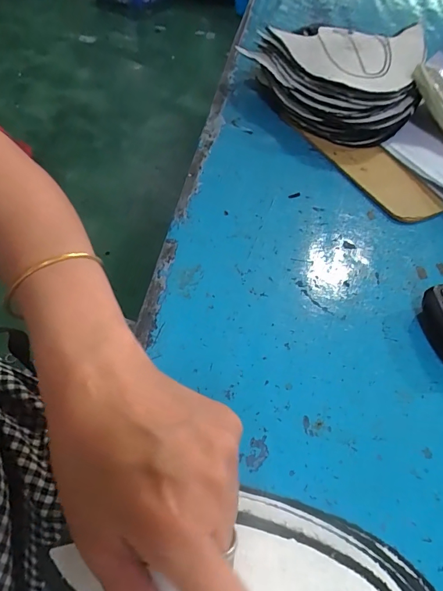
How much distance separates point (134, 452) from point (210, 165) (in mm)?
328

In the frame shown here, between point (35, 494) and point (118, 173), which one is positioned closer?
point (35, 494)

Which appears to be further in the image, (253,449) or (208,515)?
(253,449)

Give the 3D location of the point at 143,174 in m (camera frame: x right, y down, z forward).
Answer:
(-0.317, -0.492, 1.567)

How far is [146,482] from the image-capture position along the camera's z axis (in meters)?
0.14

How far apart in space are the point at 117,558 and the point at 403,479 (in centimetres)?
17.3

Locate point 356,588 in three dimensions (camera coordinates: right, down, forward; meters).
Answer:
(0.063, 0.137, 0.181)

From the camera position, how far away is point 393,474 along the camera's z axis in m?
0.24

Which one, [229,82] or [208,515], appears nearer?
[208,515]

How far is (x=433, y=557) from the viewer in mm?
212

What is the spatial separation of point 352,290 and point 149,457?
23.4 cm

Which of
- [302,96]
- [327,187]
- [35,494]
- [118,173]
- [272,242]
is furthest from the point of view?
[118,173]

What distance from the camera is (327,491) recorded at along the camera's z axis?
0.750 feet

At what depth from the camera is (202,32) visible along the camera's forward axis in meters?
1.96

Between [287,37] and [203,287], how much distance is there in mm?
339

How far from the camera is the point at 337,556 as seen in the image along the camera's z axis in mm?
188

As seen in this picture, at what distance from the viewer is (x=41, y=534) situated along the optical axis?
0.29 metres

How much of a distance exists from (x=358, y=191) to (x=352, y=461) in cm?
28.2

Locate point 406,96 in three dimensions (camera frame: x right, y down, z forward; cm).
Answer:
(22.4, -24.1, 46.8)

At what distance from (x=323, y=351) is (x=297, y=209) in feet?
0.52

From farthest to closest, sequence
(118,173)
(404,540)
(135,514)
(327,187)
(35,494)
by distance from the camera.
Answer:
(118,173) → (327,187) → (35,494) → (404,540) → (135,514)

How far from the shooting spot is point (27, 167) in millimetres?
266

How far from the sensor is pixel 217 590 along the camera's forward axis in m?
0.13
